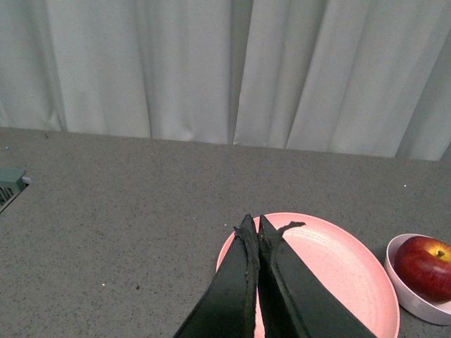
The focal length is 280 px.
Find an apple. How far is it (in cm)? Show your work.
Position in the image: (421, 267)
Opposite edges: (422, 236), (422, 297)
Size in pixels = 297 - 236 = 61 px
Physical size ~ 7.6 cm
Distance = focal length * physical size / size in pixels = 280 * 7.6 / 61 = 34.9 cm
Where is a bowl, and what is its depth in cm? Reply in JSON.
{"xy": [433, 313], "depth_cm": 33.5}
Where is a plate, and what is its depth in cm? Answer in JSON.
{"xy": [343, 264], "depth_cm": 40.4}
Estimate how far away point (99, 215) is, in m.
0.463
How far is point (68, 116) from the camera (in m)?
0.655
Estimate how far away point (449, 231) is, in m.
0.492
